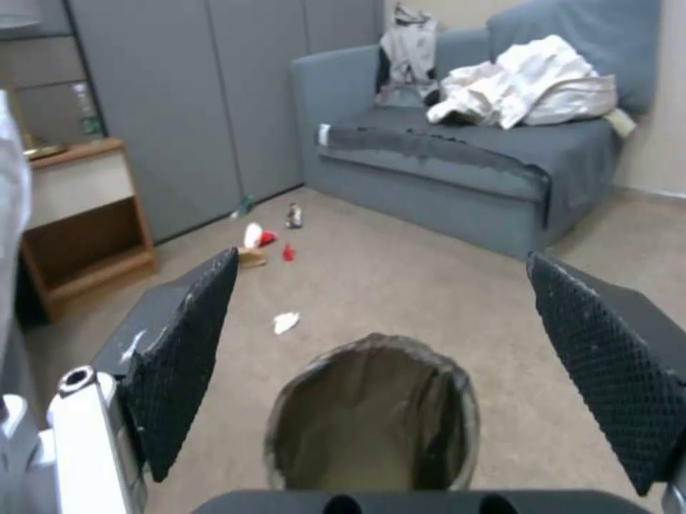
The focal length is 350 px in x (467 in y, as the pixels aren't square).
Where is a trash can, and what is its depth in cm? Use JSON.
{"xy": [379, 416], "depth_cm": 53.7}
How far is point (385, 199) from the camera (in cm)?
160.4
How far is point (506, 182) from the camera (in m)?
1.108
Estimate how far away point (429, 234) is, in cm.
142.8
